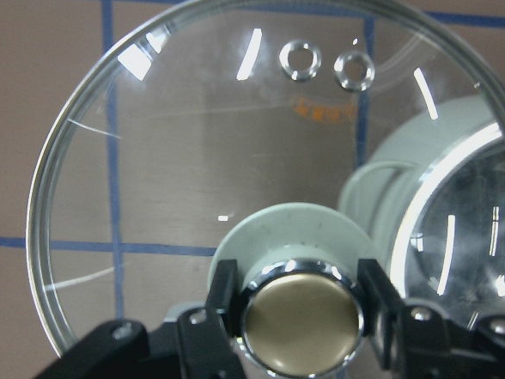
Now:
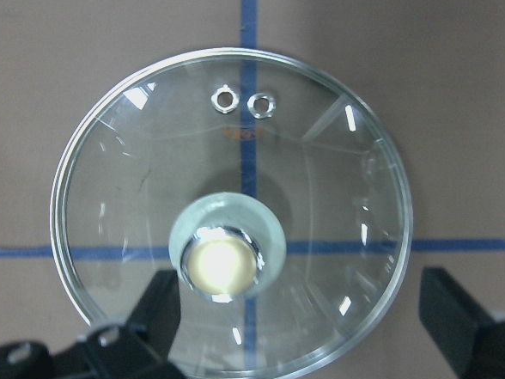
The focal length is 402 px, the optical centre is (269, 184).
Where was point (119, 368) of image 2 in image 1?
on the gripper
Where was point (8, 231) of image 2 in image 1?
out of view
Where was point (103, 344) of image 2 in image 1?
on the gripper
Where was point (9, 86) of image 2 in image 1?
out of view
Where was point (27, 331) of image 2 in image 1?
out of view
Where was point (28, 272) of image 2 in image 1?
out of view
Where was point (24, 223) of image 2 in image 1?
out of view
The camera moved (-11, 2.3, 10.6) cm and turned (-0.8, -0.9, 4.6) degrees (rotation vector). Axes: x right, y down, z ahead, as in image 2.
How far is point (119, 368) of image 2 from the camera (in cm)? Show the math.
Match in image 1: it moves with the camera, so can't triangulate
Depth by eye ≈ 8.9 cm
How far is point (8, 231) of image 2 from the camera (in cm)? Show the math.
Match in image 1: out of view, so can't triangulate
Depth by eye ≈ 30.0 cm
